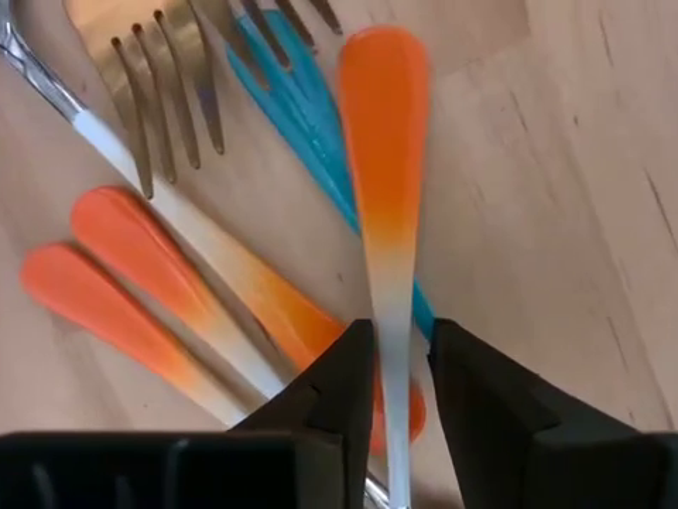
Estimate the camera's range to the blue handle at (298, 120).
10.0 centimetres
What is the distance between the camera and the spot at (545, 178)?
10.0 centimetres
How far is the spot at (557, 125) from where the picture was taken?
9.8 centimetres
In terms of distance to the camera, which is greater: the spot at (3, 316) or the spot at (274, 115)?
the spot at (3, 316)
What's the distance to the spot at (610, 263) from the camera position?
10.1 centimetres
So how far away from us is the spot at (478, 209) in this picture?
10.2 centimetres
